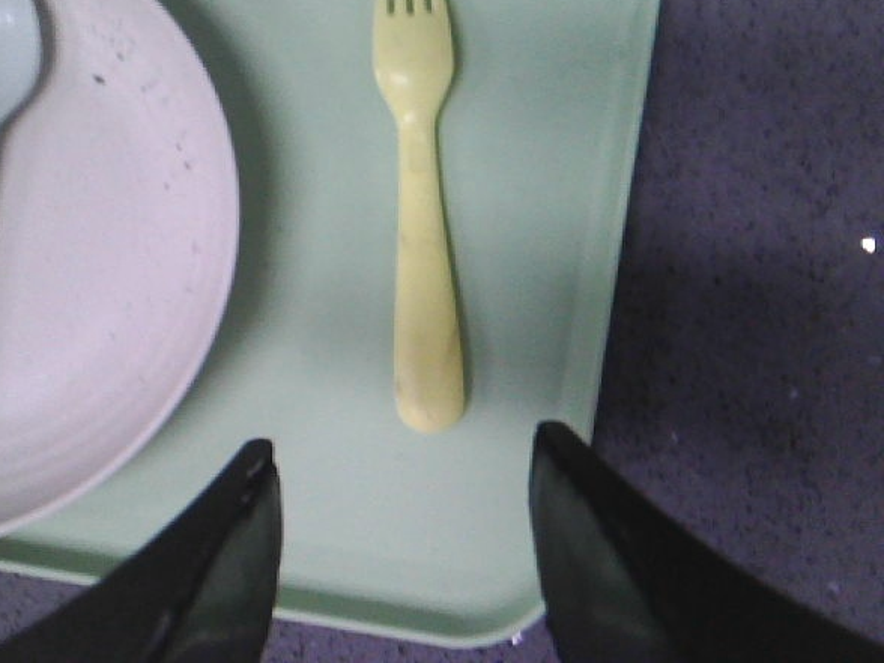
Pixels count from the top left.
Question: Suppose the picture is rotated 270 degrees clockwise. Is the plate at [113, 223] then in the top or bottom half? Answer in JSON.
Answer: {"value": "bottom"}

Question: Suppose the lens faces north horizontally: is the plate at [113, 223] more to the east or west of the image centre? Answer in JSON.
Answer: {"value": "west"}

